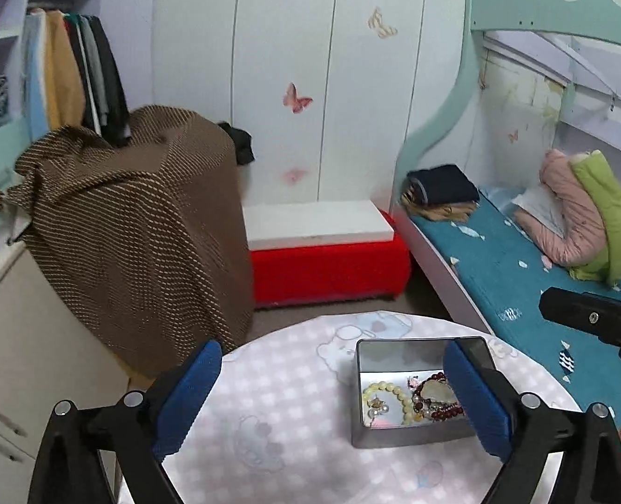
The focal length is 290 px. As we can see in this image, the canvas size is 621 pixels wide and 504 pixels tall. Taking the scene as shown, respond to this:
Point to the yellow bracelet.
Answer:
[386,387]

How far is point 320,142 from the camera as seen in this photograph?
3.972 ft

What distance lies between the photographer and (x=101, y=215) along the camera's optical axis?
0.47 metres

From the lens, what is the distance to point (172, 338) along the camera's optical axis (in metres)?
0.62

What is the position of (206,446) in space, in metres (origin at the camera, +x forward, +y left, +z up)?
(0.228, 0.110, -0.195)

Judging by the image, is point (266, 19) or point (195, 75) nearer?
point (266, 19)

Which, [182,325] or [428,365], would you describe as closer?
[428,365]

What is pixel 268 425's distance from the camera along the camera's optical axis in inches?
9.96

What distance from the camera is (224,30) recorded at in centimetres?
85.1

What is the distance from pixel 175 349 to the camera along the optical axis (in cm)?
63.9

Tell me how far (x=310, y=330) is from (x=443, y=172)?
1132 mm

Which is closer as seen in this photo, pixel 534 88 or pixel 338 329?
pixel 338 329

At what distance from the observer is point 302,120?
1.14 metres

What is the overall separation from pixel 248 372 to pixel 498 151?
1653 millimetres

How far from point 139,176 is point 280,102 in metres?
0.81

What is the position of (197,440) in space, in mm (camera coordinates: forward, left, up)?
(232, 121, -192)

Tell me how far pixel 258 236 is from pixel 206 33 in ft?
2.92

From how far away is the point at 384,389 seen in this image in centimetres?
28.1
